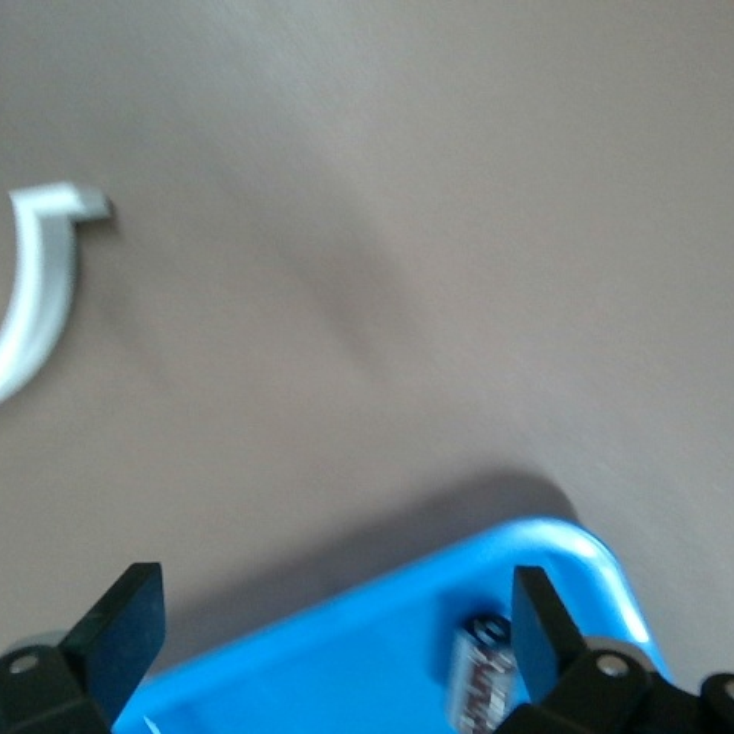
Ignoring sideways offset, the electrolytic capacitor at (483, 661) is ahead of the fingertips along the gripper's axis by 8.3 cm.
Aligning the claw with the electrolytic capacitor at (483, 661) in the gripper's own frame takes 5.7 cm right and 6.9 cm down.
